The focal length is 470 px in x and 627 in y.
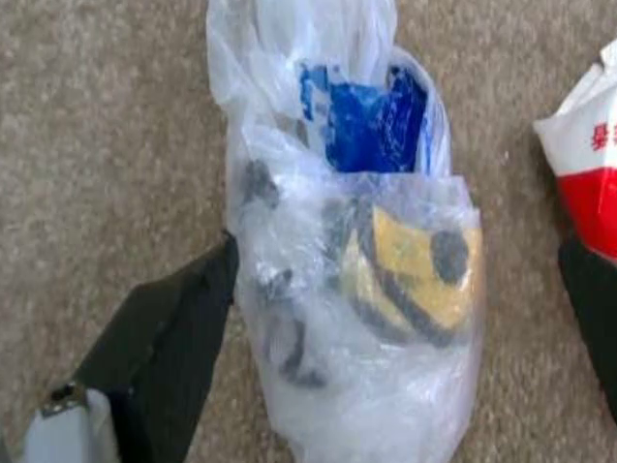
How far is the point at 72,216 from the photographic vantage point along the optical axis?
0.568ft

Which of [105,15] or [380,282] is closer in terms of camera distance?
[380,282]

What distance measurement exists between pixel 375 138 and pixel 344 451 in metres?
0.064

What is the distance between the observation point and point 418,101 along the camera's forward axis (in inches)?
5.36

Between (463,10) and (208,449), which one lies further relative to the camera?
(463,10)

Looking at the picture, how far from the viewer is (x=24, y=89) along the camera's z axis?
0.609 ft

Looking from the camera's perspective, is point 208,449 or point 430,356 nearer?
point 430,356

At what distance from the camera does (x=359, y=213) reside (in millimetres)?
124

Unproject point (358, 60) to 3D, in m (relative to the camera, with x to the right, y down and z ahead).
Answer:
(0.015, -0.037, 0.136)

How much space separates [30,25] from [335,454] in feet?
0.549

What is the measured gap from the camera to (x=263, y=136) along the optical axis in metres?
0.139

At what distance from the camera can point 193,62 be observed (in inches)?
7.77

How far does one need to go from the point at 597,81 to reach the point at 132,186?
8.00 inches

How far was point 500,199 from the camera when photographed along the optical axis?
188 mm

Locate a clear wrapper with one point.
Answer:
(360, 306)

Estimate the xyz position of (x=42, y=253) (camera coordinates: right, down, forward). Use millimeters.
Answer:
(-89, 6, 168)

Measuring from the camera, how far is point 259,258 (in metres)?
0.130

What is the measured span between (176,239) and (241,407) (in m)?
0.051
